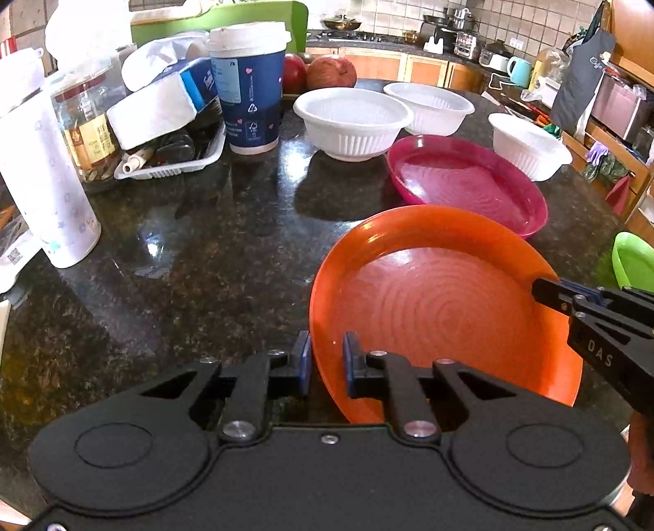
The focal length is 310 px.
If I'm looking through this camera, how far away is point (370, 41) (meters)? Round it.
About 2.11 metres.
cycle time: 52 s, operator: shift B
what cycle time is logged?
The logged cycle time is 52 s.
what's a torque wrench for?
It tightens a bolt or nut to a specific torque.
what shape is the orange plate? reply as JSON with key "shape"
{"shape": "round"}
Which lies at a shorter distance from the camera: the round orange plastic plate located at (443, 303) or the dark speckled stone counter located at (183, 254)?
The round orange plastic plate.
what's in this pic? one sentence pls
A kitchen counter with plastic plates, white bowls, a paper cup and other items on it, seen from behind a black robotic gripper.
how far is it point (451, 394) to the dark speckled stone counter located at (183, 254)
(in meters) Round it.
About 0.22 metres.
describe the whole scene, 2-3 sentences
A black gripper reaches over a dark speckled kitchen counter holding an orange plate, a dark pink plate and three white bowls. A blue paper cup, a jar and a white paper roll sit on the left. Behind the counter are wooden cabinets, a stovetop and a tiled wall.
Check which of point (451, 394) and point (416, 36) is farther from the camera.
Point (416, 36).
